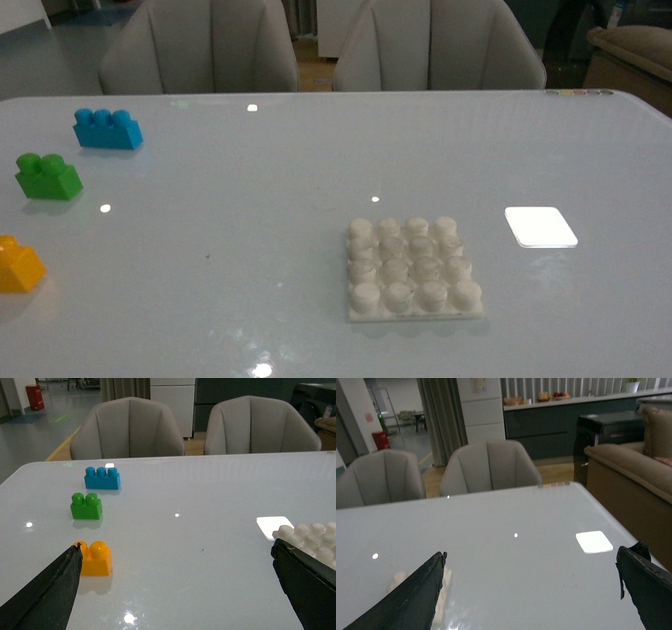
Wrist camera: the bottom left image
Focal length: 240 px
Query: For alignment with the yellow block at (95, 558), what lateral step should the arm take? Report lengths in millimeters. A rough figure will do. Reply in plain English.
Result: That's 97 millimetres left.
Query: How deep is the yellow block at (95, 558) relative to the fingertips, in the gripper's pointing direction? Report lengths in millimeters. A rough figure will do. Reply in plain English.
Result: Approximately 200 millimetres.
